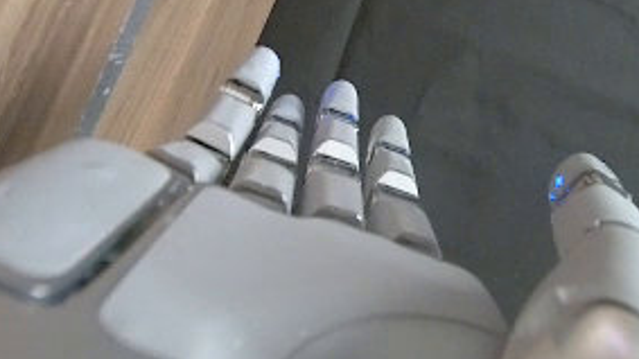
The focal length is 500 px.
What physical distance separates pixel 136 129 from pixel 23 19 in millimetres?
119

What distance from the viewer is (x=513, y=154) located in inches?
21.09

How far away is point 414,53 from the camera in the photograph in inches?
20.18

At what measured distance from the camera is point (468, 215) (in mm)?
549

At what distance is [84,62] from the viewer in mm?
214

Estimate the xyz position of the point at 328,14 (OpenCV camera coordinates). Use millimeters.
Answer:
(11, -158, 505)

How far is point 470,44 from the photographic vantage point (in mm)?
511

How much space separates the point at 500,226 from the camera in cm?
55.3

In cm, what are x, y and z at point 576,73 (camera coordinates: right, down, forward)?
(28.6, -10.8, 51.7)

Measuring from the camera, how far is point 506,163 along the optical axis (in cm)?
53.8

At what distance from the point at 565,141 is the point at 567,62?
8.2 centimetres

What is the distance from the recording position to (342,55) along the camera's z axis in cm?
51.2

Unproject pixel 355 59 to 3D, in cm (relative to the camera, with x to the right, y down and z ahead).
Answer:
(3.9, -11.7, 51.3)

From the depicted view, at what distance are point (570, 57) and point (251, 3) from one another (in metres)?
0.351

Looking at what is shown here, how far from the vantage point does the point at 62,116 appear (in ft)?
0.710

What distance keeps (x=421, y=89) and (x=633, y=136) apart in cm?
25.3
